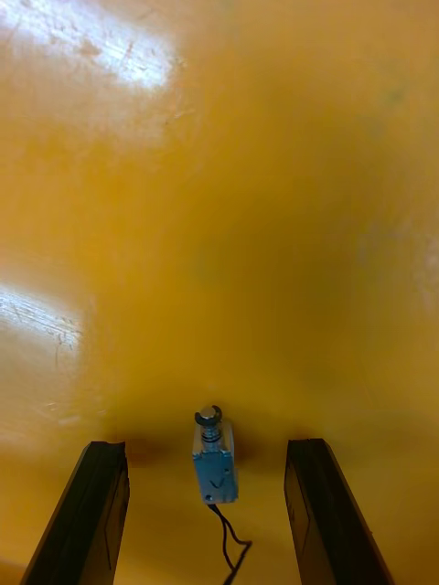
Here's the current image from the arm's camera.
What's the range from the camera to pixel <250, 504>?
~11.1 centimetres
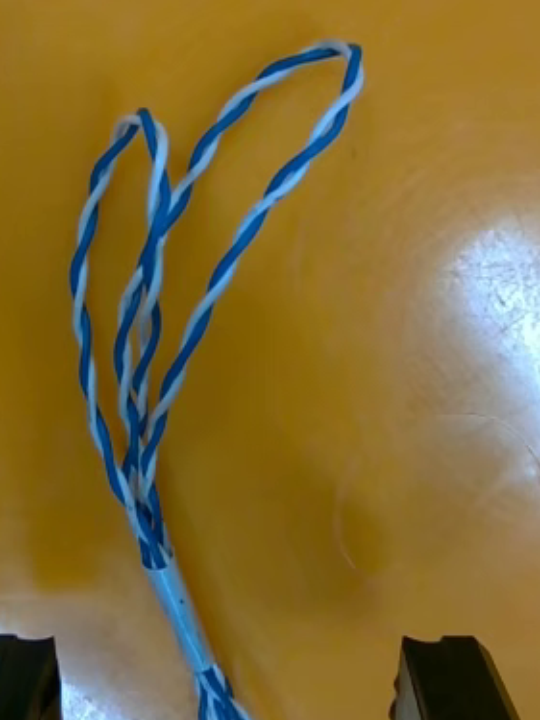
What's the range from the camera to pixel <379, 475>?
~11.7 centimetres
